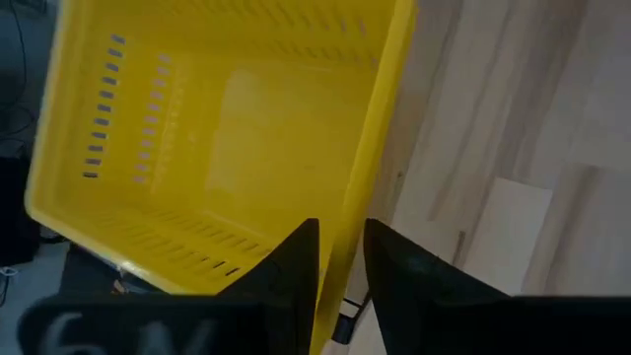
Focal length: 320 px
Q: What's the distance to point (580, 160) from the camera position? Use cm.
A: 23.8 cm
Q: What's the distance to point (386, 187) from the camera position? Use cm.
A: 29.1 cm
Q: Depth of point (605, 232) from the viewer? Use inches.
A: 9.1 in
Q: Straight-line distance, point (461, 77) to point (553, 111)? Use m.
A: 0.074 m
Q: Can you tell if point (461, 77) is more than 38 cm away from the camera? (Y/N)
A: N
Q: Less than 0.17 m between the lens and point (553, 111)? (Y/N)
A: N
